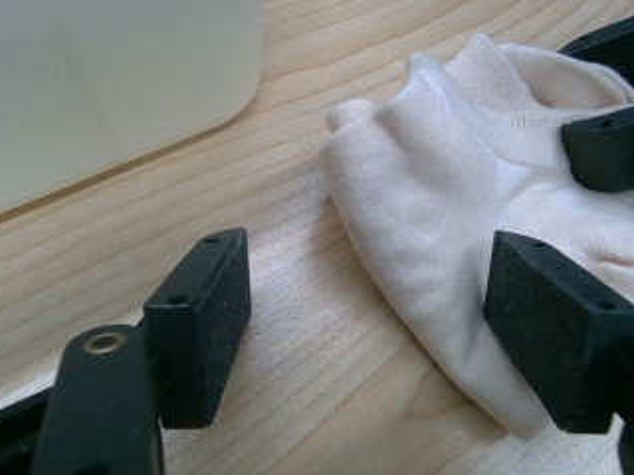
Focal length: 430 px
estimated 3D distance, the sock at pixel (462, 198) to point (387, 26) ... 11.4cm
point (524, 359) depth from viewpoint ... 7.9cm
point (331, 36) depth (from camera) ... 17.0cm
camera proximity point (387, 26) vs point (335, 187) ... point (335, 187)
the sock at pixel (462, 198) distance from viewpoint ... 9.5cm
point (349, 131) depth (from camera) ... 8.9cm
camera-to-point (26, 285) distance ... 10.6cm
